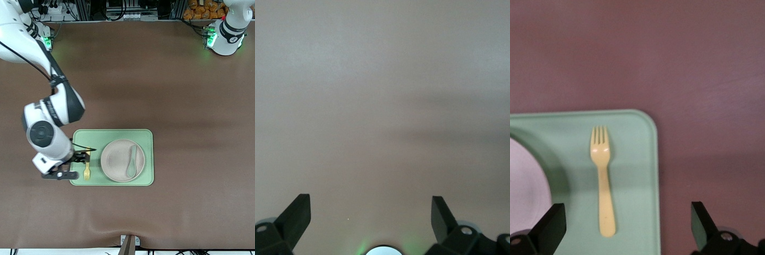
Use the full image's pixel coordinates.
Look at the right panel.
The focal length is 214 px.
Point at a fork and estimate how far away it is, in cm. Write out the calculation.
Position in the image: (603, 177)
Endpoints: (598, 126), (606, 236)
Size in the image = √((606 − 598)² + (236 − 126)²) = 110 px
Actual size ≈ 15.7 cm
Depth = focal length × actual size ÷ size in the image = 214 × 15.7 ÷ 110 = 30.5 cm
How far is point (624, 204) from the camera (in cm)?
30.0
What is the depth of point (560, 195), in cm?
29.8
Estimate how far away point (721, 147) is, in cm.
29.4
